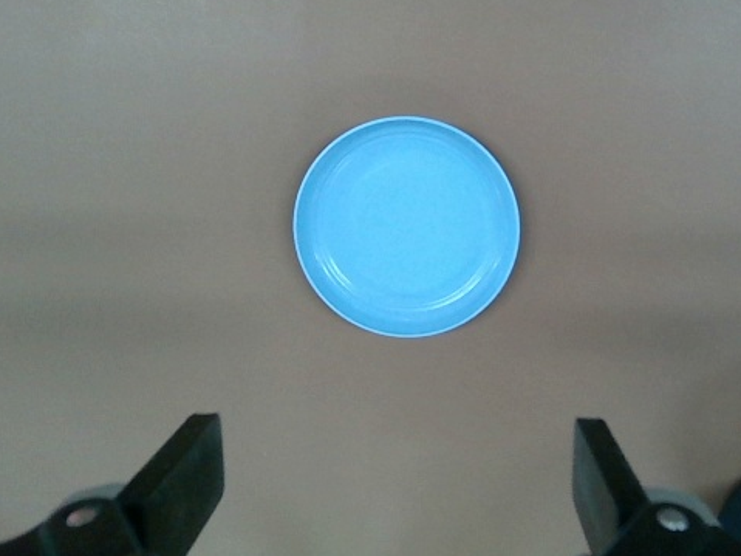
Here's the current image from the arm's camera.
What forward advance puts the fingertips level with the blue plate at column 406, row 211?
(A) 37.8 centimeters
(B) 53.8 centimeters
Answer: A
